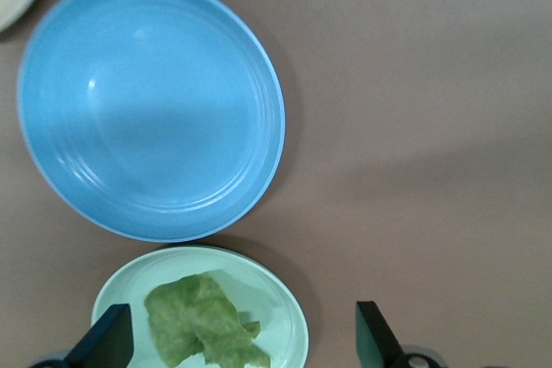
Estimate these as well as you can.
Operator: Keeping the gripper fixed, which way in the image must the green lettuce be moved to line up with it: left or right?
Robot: right
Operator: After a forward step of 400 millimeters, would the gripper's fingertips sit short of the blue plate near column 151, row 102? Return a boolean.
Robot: false
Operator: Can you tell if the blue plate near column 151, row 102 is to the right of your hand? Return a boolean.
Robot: false
